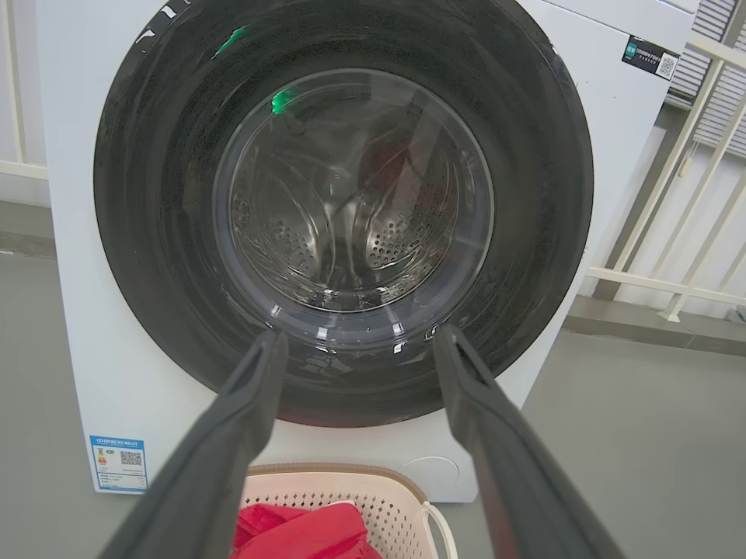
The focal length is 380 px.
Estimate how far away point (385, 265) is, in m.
0.424
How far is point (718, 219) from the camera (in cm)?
91.7
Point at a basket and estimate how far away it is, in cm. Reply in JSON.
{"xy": [301, 486], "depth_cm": 44.3}
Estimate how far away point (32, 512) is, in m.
0.415
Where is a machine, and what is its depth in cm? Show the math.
Location: (339, 165)
Opposite edges: (57, 250), (588, 250)
Apparent size = 588 - 57 = 531 px
Actual size ~ 49.1 cm
Distance = focal length * actual size / apparent size = 380 * 49.1 / 531 = 35.1 cm
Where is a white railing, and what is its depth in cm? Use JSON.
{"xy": [688, 288], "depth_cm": 93.7}
